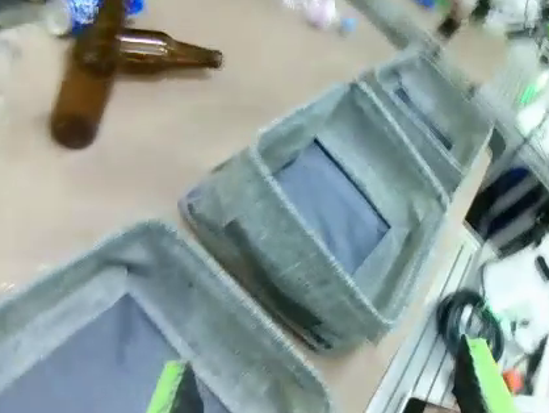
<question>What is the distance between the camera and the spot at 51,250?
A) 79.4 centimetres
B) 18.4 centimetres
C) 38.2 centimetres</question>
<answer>C)</answer>
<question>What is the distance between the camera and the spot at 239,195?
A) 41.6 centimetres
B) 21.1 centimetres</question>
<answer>A)</answer>
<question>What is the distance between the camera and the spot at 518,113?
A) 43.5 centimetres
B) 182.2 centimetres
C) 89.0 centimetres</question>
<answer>B)</answer>
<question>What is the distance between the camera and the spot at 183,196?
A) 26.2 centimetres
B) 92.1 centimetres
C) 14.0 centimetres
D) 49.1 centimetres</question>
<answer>D)</answer>
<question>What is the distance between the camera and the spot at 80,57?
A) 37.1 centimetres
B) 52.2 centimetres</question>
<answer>A)</answer>
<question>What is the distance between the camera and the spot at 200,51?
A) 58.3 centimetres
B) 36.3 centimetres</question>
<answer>A)</answer>
